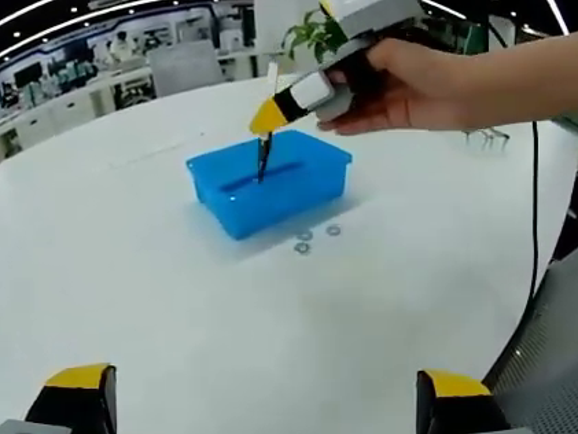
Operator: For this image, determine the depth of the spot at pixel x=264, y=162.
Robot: About 11.3 inches.
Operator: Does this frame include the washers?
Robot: yes
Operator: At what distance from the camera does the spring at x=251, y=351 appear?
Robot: I can't answer that: there isn't a spring in the photo.
